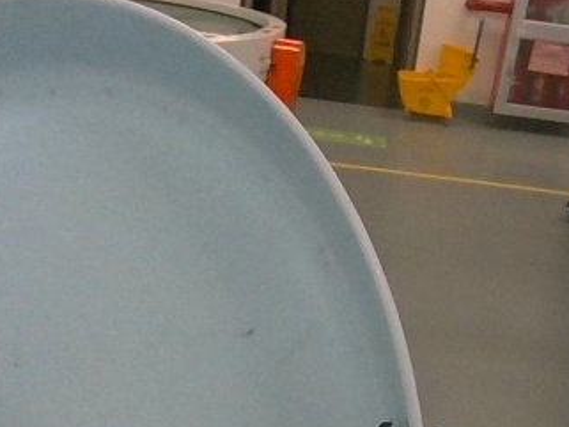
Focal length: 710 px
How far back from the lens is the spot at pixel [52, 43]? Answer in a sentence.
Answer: From where the picture was taken, the spot at pixel [52, 43] is about 5.7in away.
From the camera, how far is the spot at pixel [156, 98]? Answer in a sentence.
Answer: The camera sees the spot at pixel [156, 98] at a depth of 5.4in.
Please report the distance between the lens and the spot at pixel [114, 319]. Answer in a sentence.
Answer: From the lens, the spot at pixel [114, 319] is about 5.2in away.
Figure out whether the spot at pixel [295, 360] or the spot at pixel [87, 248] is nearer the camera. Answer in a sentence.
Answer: Of the spot at pixel [87, 248] and the spot at pixel [295, 360], the lower depth value goes to the spot at pixel [295, 360].
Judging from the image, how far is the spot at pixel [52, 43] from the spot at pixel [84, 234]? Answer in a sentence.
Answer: Taking depth into account, the spot at pixel [52, 43] and the spot at pixel [84, 234] are 1.5in apart.
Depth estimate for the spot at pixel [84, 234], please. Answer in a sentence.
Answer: The camera is separated from the spot at pixel [84, 234] by 5.5in.
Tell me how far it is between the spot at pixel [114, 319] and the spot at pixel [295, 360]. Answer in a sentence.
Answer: The spot at pixel [295, 360] lies at a distance from the spot at pixel [114, 319] of about 1.5in.
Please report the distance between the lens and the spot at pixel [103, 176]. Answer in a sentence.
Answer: The estimated depth of the spot at pixel [103, 176] from the camera is 5.6in.
